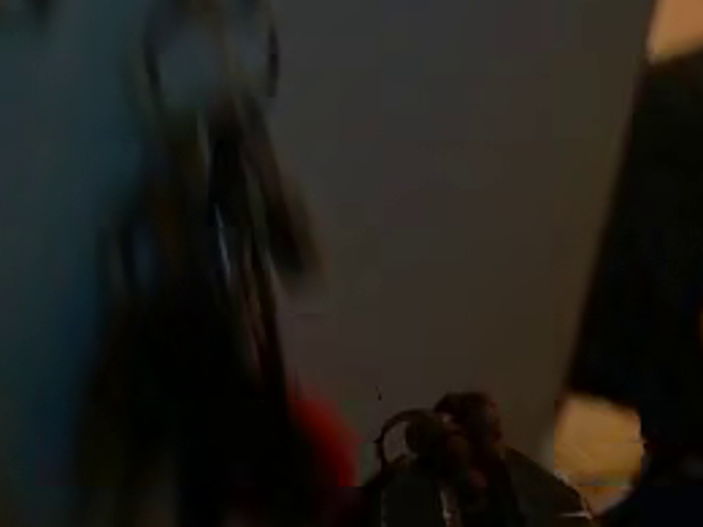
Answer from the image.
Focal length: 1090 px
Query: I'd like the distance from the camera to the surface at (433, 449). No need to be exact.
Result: 105 mm
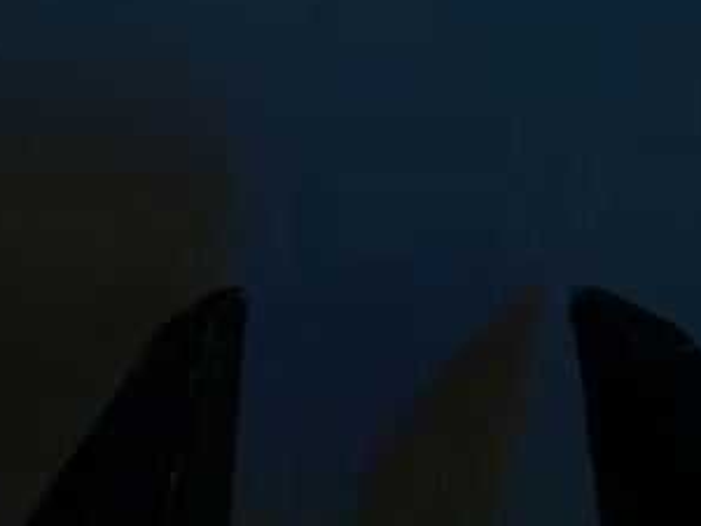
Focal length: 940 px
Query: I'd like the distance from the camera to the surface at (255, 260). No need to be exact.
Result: 111 mm
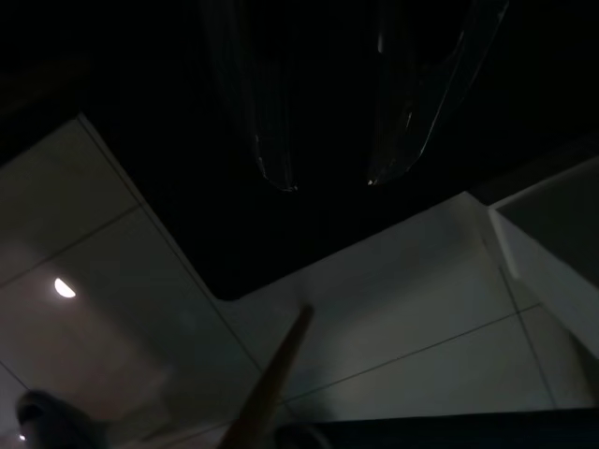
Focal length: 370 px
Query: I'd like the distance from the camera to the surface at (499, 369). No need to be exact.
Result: 803 mm
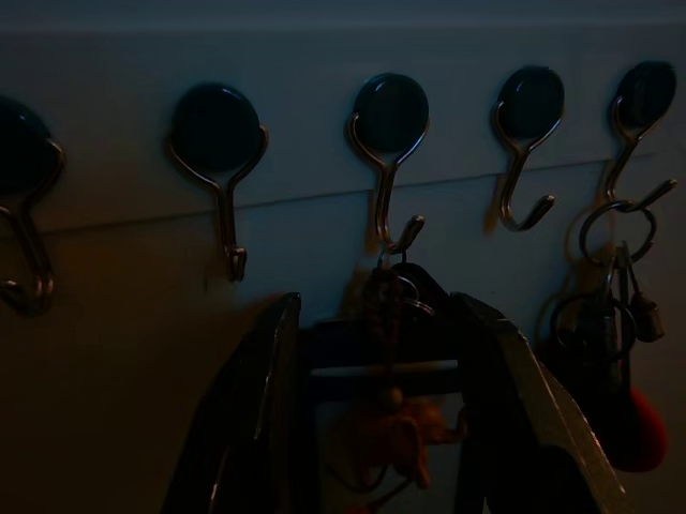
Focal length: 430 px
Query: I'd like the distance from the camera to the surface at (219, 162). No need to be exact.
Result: 97 mm
